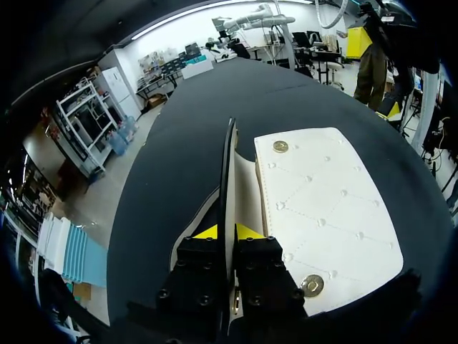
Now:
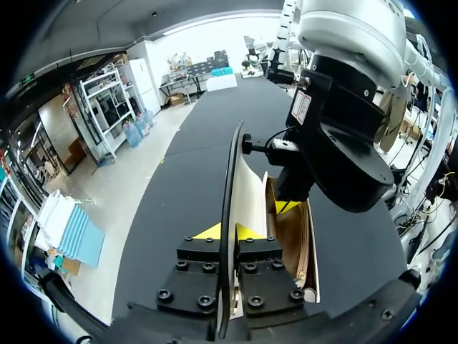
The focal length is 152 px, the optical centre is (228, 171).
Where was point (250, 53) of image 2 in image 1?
[222, 35]
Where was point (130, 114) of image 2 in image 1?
[112, 124]
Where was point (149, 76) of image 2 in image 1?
[125, 83]
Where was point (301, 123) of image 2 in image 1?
moved
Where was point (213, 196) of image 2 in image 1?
[205, 158]
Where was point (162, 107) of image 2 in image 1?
[142, 112]
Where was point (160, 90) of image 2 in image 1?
[138, 95]
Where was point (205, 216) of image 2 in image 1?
[198, 182]
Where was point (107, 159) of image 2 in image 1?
[97, 174]
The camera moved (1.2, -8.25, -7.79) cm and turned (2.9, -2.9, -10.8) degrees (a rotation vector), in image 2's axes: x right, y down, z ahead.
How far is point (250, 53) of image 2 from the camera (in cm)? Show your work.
Same point in image 1: (222, 35)
Lens distortion: too large to triangulate
Depth ≈ 139.7 cm
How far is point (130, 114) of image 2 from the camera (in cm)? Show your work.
Same point in image 1: (112, 124)
Lens distortion: too large to triangulate
Depth ≈ 326.1 cm
